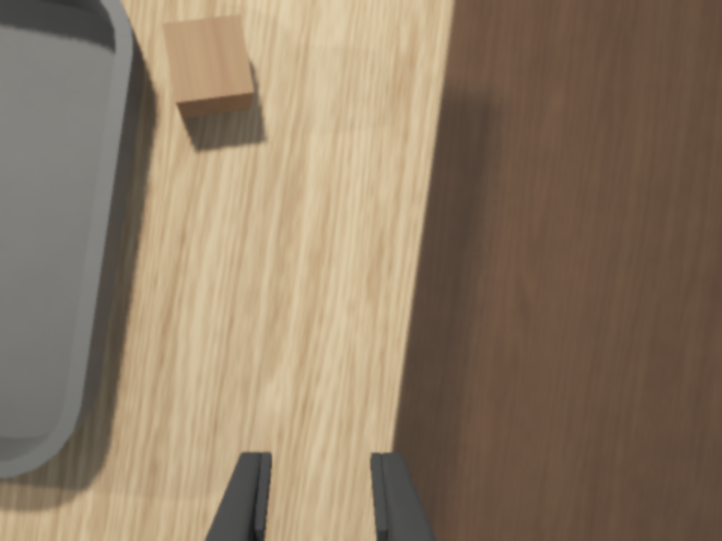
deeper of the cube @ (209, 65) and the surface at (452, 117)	The surface at (452, 117)
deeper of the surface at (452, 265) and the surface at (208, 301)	The surface at (452, 265)
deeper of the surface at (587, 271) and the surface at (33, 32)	The surface at (587, 271)
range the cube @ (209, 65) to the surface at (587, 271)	1.22 m
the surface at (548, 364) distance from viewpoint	1.41 m
